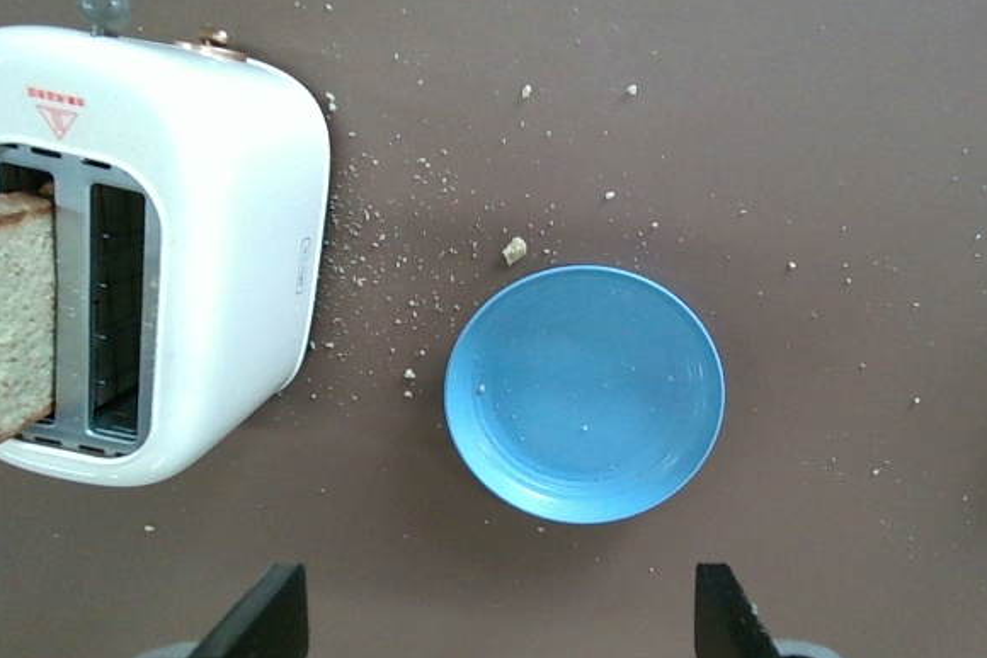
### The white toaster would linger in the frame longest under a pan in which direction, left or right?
Left

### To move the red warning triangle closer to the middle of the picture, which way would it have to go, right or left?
Right

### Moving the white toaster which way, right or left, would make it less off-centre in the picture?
Right

